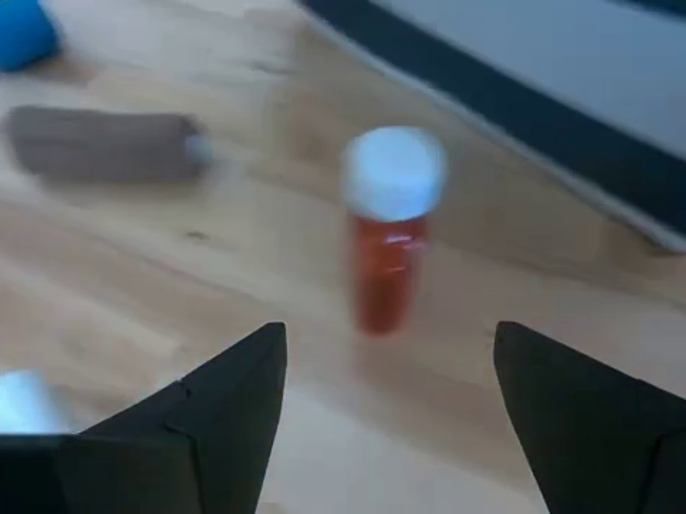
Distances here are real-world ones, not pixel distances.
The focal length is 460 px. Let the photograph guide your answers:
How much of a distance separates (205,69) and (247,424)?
33.5 centimetres

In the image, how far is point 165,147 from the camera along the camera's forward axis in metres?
0.27

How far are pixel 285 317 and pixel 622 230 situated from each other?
0.20 meters

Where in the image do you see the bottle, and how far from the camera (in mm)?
(385,226), 164 mm

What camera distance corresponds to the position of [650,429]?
0.06 meters

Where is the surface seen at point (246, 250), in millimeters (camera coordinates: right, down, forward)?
(-54, -4, 262)

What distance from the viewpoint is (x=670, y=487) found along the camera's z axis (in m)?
0.06

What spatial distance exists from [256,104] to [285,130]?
0.03m

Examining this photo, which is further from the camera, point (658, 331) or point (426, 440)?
point (658, 331)

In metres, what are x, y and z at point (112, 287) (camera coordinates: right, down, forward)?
(-0.123, 0.016, 0.247)

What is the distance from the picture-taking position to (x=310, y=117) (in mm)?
323

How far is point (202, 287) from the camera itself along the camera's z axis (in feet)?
0.81

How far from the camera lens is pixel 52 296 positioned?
244 millimetres

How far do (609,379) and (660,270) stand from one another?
232mm

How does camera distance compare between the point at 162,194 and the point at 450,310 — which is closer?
the point at 450,310

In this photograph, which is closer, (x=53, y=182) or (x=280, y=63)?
(x=53, y=182)

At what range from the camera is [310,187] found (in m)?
0.29

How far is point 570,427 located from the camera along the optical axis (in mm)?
75
